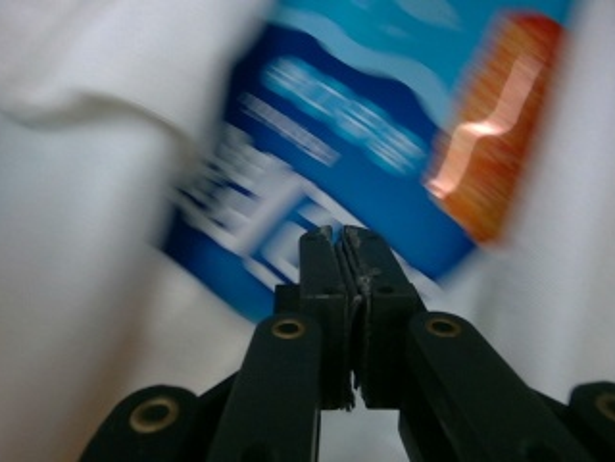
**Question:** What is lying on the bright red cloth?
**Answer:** The cloth is actually white, and a mostly blue package with an orange patch is lying on it.

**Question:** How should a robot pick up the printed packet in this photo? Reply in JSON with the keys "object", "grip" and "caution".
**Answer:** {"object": "printed packet", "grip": "open the jaws and pinch it gently by an edge", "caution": "avoid squeezing hard, as the contents could be crushed or the packet could tear"}

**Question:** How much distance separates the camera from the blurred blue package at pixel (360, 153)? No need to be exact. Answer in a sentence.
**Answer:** The estimated depth of the blurred blue package at pixel (360, 153) from the camera is 5 in.

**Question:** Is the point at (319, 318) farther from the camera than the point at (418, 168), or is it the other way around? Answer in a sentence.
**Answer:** Of the point at (319, 318) and the point at (418, 168), the one sitting further away is the point at (418, 168).

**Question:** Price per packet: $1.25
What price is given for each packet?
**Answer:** $1.25 per packet

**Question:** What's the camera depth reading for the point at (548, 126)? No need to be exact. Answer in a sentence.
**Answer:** Along the camera's viewing axis, the point at (548, 126) is 6 in out.

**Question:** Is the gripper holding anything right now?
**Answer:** No, its black jaws are closed together with nothing visible between them.

